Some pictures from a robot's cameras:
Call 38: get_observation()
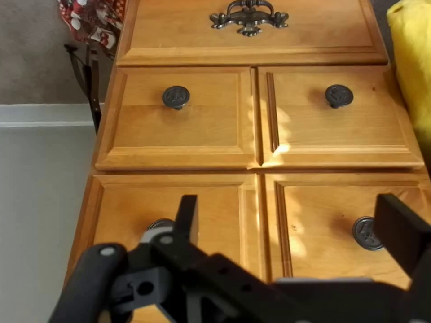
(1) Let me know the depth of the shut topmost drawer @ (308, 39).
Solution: about 432mm
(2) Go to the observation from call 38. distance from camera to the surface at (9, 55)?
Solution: about 920mm
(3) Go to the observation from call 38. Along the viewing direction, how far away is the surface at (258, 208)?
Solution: about 326mm
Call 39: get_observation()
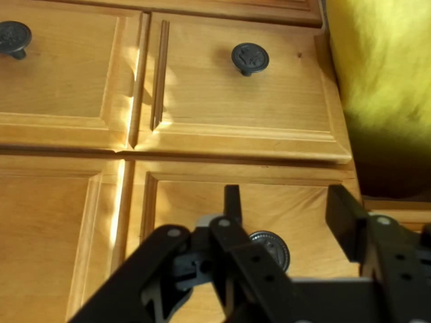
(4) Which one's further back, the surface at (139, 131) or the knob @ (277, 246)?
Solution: the surface at (139, 131)
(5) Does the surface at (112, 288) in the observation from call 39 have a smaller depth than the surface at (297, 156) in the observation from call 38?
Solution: yes
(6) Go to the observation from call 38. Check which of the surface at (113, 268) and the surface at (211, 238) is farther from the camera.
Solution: the surface at (211, 238)
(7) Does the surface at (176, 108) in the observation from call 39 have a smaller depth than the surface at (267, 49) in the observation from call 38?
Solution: yes
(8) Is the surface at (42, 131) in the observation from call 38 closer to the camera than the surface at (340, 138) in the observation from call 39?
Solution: no
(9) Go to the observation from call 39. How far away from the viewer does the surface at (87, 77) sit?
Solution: about 263mm
